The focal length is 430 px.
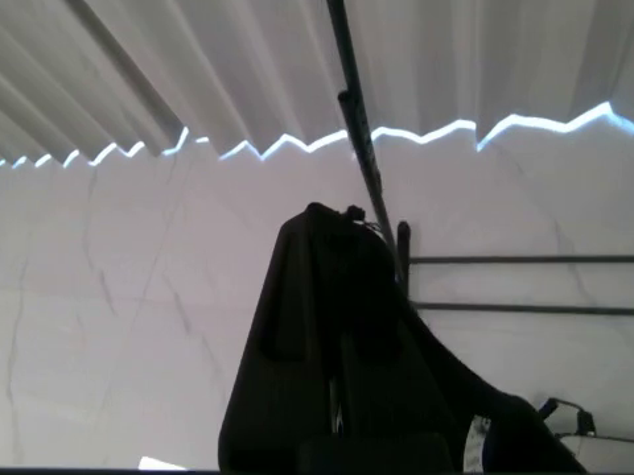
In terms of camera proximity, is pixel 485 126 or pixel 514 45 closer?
pixel 514 45

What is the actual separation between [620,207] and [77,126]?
2.013 meters

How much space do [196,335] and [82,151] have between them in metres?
1.197

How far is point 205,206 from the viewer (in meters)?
1.621

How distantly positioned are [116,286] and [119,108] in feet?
2.395

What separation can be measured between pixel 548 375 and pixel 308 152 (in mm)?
1036

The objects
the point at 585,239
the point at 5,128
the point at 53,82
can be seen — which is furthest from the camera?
the point at 5,128

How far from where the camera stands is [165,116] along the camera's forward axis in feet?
5.736

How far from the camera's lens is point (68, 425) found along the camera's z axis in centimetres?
130.3

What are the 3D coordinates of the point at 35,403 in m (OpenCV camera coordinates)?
(-0.969, 0.572, 1.372)

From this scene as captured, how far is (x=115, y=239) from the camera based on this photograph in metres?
1.659

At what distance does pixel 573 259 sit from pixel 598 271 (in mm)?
61

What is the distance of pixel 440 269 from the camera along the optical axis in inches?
49.87

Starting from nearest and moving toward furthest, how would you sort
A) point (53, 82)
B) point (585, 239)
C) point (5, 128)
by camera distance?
point (585, 239), point (53, 82), point (5, 128)

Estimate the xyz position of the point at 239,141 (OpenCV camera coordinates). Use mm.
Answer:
(-316, -389, 1722)

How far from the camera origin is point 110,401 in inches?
51.72

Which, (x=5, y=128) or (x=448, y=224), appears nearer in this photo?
(x=448, y=224)

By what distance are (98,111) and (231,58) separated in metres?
0.723

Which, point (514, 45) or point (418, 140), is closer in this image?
point (514, 45)

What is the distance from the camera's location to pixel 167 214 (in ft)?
5.431

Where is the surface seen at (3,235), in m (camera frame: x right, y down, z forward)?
(-1.458, -0.009, 1.848)

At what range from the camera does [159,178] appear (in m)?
1.763

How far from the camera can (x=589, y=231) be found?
121.5 cm
